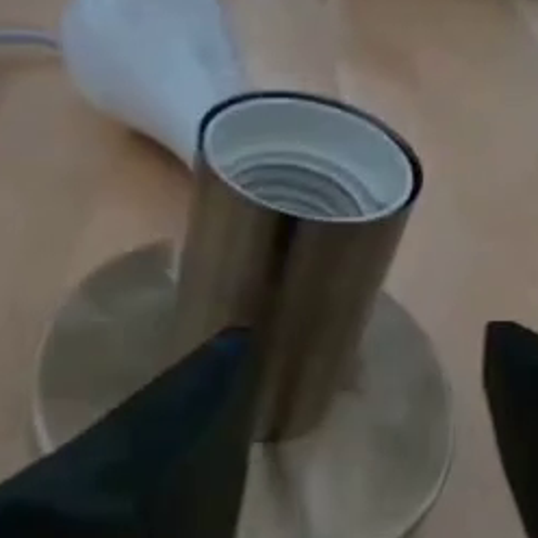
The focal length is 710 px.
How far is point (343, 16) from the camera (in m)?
0.383
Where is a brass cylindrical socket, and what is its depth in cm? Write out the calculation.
Pixel: (309, 174)
Endpoints: (268, 439), (319, 97)
Size in pixels = √((319 - 268)² + (439 - 97)²) = 346 px
Actual size ≈ 7.3 cm
Distance = focal length × actual size / size in pixels = 710 × 7.3 / 346 = 15.0 cm
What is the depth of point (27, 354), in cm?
17.3
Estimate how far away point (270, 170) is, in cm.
13.5
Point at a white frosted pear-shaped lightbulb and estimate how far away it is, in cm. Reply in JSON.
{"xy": [150, 55], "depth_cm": 22.5}
